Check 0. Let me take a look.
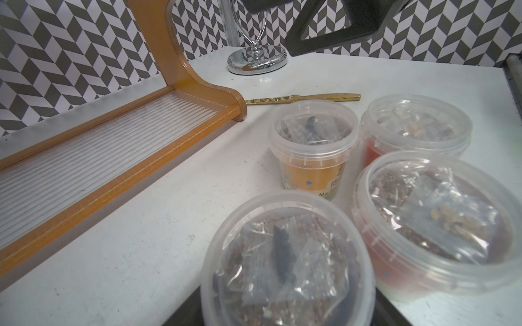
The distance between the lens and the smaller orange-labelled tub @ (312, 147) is 12.6 cm.
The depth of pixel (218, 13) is 59.9 cm.
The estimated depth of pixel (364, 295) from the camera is 6.5 cm.
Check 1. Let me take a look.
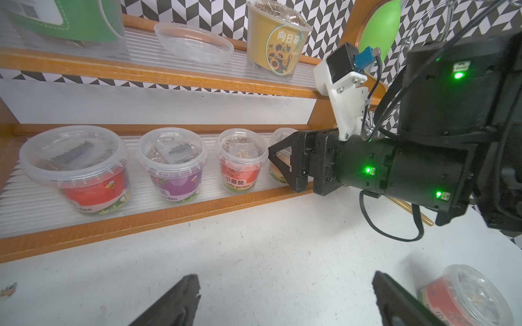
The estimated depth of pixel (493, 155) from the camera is 13.1 cm.
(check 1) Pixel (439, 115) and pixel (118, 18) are 25.9 cm apart.
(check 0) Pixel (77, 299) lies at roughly 13.1 cm from the camera.
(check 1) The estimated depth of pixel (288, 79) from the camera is 24.2 cm.
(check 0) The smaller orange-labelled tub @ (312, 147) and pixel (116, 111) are 35.6 cm apart.
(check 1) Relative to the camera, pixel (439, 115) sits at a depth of 13.3 cm.
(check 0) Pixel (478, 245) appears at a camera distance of 7.5 cm.
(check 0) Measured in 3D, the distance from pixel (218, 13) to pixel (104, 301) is 75.2 cm.
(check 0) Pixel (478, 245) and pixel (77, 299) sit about 24.1 cm from each other.
